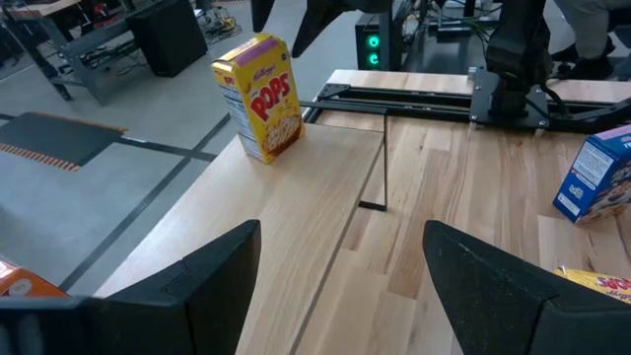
The vertical direction in the image that takes the gripper toward the orange box at 23,284 is down.
The orange box at 23,284 is the target; the vertical direction the yellow box at 252,68 needs to travel in the image is down.
From the camera's view, the orange box at 23,284 is located, with respect to the hand, on the left.
In distance from the camera, the orange box at 23,284 compared with the yellow box at 252,68 is closer.
The yellow box at 252,68 is, relative to the gripper in this image, on the left.
